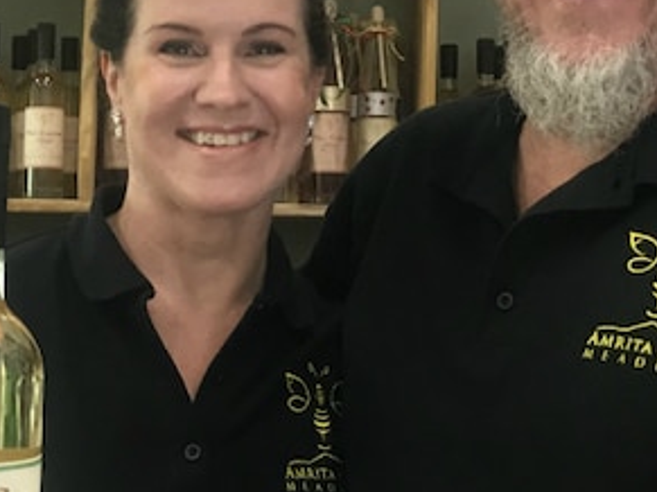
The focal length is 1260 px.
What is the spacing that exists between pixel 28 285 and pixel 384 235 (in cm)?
34

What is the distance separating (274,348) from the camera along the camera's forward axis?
1.20 meters

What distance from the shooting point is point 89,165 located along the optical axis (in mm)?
2344

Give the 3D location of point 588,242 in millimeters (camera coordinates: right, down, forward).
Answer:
(212, -3, 1041)

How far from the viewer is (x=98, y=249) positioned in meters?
1.22

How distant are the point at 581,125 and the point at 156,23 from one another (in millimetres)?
404

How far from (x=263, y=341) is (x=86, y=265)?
0.60 feet

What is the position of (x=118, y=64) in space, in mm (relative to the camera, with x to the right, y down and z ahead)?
(-209, -181, 1243)

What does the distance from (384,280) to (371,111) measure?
4.21 feet

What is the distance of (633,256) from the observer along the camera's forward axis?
1.02 meters

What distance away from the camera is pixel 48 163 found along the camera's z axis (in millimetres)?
2372

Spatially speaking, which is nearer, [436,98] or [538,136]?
[538,136]

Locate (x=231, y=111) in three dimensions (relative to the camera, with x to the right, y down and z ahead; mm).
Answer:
(-89, -123, 1149)

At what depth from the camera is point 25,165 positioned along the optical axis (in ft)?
7.80

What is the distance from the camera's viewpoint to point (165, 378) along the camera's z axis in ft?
3.82

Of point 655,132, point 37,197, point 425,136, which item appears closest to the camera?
point 655,132

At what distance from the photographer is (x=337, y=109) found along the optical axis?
239cm

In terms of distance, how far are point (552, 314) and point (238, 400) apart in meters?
0.31

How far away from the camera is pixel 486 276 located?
3.61ft

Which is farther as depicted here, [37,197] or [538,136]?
[37,197]

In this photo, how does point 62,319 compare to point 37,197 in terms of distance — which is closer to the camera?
point 62,319

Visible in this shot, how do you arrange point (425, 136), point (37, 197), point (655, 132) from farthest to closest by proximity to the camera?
point (37, 197), point (425, 136), point (655, 132)

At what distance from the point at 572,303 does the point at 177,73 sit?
417 mm
